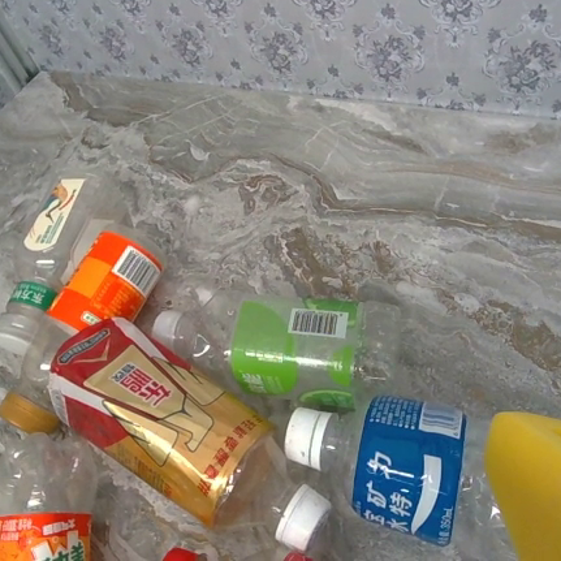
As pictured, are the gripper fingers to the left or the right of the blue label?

left

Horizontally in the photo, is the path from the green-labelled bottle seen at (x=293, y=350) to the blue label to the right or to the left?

right

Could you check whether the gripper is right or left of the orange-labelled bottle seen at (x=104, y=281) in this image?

right

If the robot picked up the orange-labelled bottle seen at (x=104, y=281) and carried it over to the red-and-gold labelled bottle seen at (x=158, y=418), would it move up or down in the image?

down

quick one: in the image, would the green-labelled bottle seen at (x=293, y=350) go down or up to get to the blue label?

down

